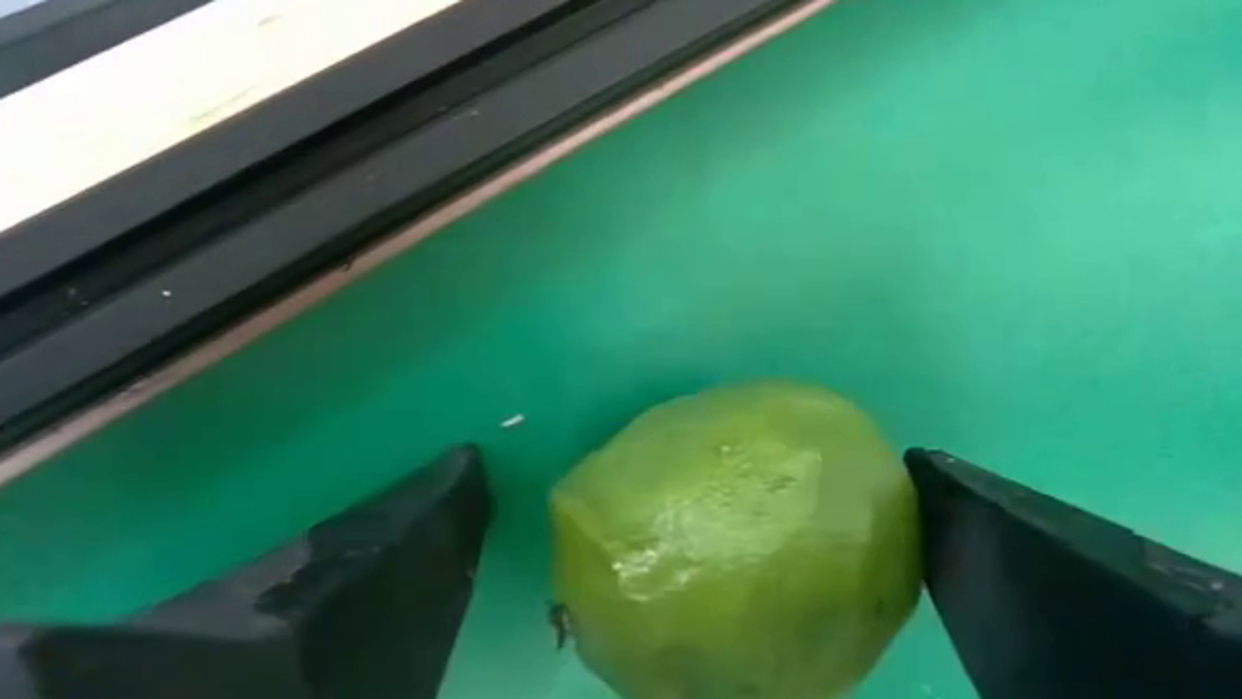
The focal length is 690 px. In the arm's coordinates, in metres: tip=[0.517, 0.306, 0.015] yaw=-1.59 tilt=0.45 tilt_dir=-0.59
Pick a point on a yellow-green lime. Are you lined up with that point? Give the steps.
Yellow-green lime: at (736, 553)
Where the gripper would land: (698, 476)
Error right in the picture: about -0.005 m, ignoring height (the point only appears right of the landing spot because of the viewpoint)
Error up in the picture: about -0.005 m
Picture right, in the arm's axes = (cos(yaw), sin(yaw)) = (cos(-1.59), sin(-1.59)) = (-0.019, -1.000)
Picture up, in the arm's axes = (-sin(yaw), cos(yaw)) = (1.000, -0.019)
Move = error right * picture right + error up * picture up = -0.005 * (-0.019, -1.000) + (-0.005) * (1.000, -0.019) = (-0.005, 0.005) m
New position = tip + move = (0.517, 0.306) + (-0.005, 0.005) = (0.512, 0.311) m
Length of the move = sqrt((-0.005)^2 + 0.005^2) = 0.007 m
Lined up (within 0.02 m)? 0.007 < 0.02, so yes
